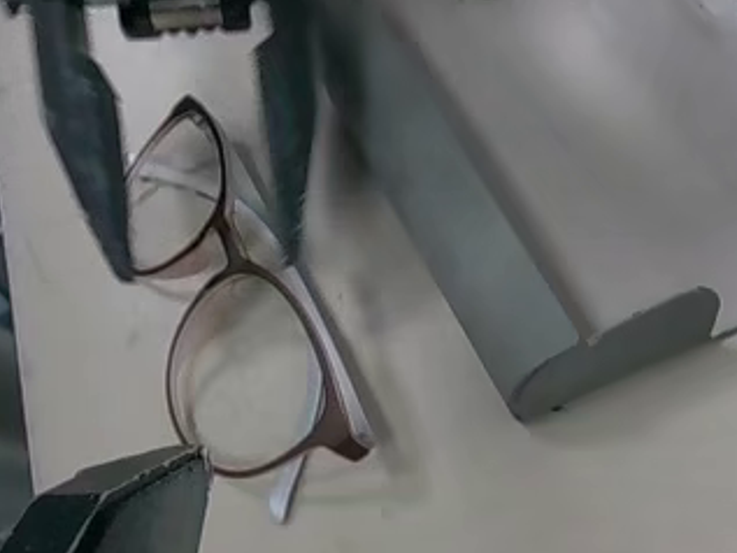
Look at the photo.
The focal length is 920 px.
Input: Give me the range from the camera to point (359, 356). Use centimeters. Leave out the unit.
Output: 22.4
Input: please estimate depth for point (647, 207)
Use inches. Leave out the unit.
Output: 9.5
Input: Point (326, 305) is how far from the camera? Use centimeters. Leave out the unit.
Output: 23.3
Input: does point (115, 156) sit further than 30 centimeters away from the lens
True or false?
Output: False
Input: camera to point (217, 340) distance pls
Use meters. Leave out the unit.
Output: 0.226
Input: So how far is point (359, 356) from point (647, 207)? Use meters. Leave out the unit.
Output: 0.086
